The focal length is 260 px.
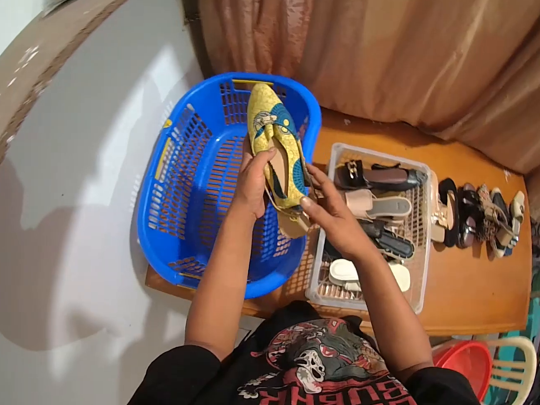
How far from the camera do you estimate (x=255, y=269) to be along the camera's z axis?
75.7 cm

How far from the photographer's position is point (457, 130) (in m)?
0.73

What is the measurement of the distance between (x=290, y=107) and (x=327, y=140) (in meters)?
0.26

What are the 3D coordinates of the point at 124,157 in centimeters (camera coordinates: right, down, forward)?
(-37.7, -11.8, 57.9)

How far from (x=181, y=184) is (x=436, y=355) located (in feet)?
3.82

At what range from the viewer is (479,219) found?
2.323 feet

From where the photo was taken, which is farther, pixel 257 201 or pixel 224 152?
pixel 224 152

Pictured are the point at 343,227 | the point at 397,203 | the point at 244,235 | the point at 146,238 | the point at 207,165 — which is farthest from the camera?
the point at 207,165

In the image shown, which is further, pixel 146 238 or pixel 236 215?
pixel 146 238

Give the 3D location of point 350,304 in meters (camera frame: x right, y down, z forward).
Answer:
(0.199, 0.256, 0.582)

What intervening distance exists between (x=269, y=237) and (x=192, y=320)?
411 mm

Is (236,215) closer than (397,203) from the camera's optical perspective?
Yes

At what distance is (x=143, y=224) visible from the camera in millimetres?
556

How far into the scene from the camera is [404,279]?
0.61 m

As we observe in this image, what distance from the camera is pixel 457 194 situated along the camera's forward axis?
74.2 cm

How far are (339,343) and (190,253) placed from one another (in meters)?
0.51

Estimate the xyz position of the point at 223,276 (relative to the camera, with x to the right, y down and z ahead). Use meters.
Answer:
(-0.075, 0.115, 0.387)

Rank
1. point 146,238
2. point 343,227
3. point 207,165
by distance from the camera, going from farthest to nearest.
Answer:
1. point 207,165
2. point 146,238
3. point 343,227

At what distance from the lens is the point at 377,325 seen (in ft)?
1.18

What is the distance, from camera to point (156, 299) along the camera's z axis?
34.22 inches

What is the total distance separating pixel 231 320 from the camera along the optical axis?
1.254 ft

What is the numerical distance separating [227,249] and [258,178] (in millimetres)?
122

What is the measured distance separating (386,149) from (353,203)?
12.60 inches
